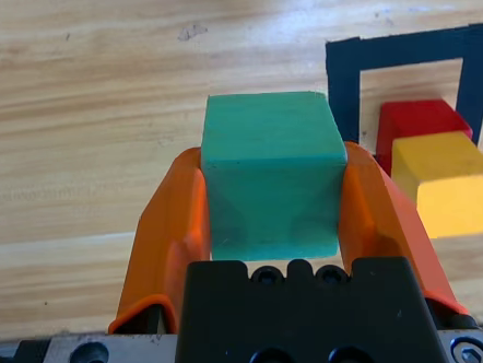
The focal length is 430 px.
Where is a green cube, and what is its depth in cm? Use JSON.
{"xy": [271, 173], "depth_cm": 12.2}
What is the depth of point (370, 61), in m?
0.258
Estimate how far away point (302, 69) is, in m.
0.260
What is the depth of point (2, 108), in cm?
26.9
